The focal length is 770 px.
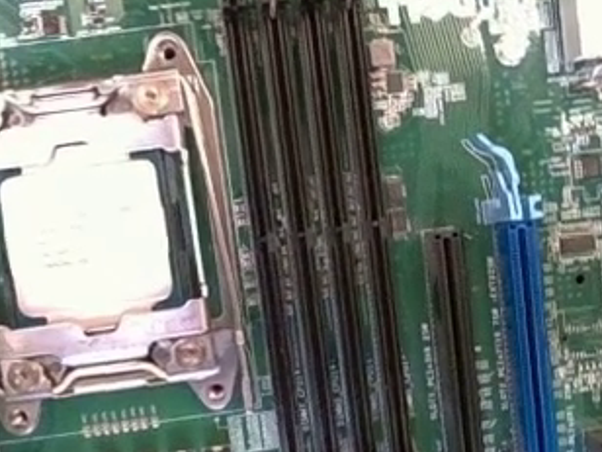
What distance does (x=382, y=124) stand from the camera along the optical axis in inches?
8.59

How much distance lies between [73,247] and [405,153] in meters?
0.09

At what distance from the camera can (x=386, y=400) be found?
0.699ft

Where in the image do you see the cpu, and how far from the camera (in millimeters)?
[85,237], 203 millimeters

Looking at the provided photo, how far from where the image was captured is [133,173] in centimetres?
20.5

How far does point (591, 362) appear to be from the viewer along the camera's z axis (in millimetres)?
223

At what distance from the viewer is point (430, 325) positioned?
0.22 metres

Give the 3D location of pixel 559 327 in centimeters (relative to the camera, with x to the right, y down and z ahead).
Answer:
(7.4, 2.9, 22.3)

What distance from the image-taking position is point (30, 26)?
0.686 feet

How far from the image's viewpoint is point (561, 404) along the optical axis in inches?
8.76

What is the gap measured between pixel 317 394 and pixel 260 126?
0.246 feet

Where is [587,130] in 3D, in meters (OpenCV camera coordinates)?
(0.080, -0.026, 0.223)

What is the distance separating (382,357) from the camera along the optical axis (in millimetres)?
213

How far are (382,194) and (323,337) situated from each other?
1.66 inches

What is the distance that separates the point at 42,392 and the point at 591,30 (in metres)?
0.18
